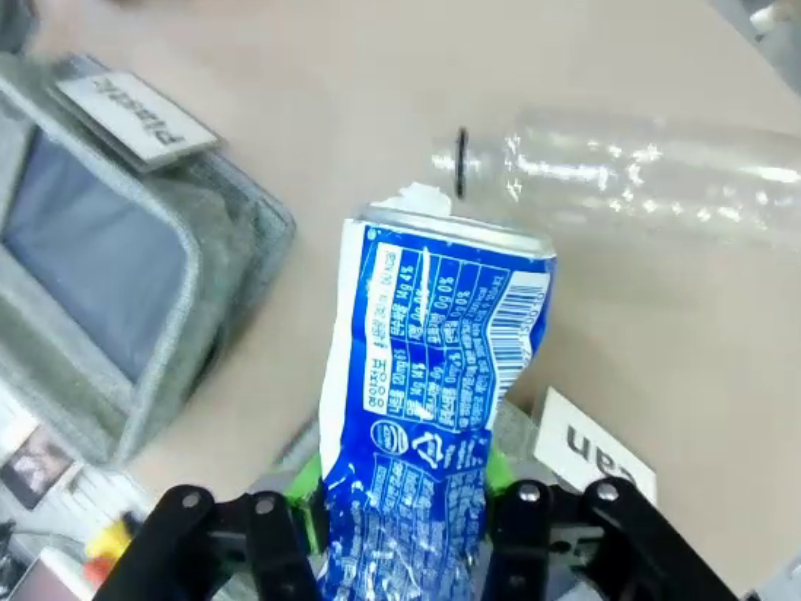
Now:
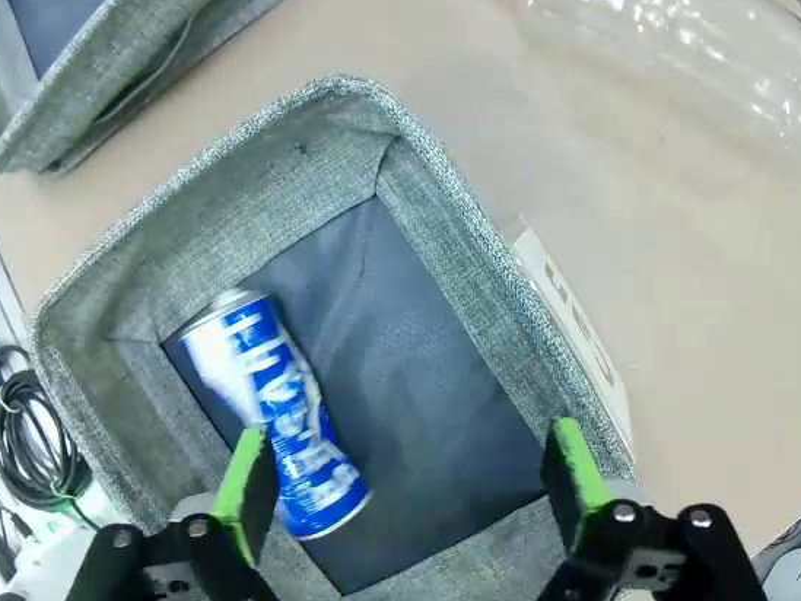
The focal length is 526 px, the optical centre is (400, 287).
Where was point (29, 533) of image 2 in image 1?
out of view
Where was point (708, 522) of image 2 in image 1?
on the gripper
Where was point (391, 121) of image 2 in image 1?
hidden
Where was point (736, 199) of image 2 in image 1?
[722, 292]
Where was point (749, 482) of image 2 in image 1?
[780, 496]
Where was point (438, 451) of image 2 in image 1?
hidden
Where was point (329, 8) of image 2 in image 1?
[329, 247]
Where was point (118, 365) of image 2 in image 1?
hidden
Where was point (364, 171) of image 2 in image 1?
hidden
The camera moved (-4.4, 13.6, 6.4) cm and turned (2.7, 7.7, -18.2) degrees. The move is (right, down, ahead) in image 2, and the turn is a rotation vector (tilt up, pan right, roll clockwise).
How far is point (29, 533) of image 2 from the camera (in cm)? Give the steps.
Match in image 1: out of view, so can't triangulate
Estimated depth ~ 41.7 cm
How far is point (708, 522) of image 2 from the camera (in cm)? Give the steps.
Match in image 1: it moves with the camera, so can't triangulate
Estimated depth ~ 9.0 cm
